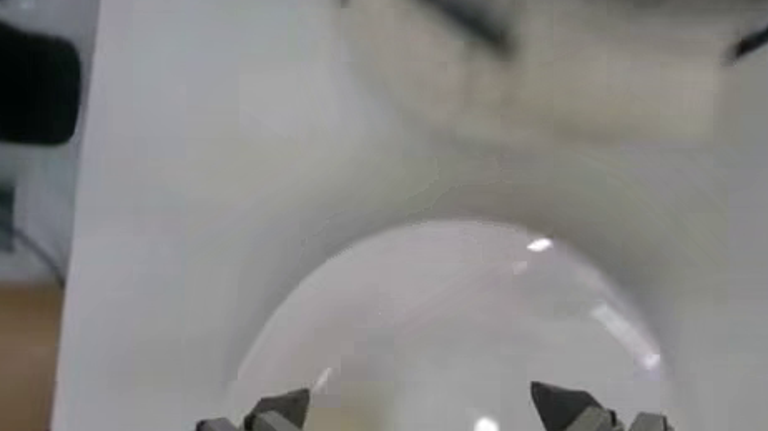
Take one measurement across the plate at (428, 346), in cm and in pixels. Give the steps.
Actual size ≈ 27.0 cm
Edges: (260, 336), (646, 331)
Apparent size = √((646 − 260)² + (336 − 331)²) = 386 px
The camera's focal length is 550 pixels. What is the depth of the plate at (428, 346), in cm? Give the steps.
Depth = focal length × actual size / apparent size = 550 × 27.0 / 386 = 38.5 cm
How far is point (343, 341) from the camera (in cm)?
37.5
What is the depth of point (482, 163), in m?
0.40
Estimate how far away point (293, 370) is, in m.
0.37
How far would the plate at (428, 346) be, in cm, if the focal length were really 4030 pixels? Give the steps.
Depth = focal length × actual size / apparent size = 4030 × 27.0 / 386 = 281.9 cm
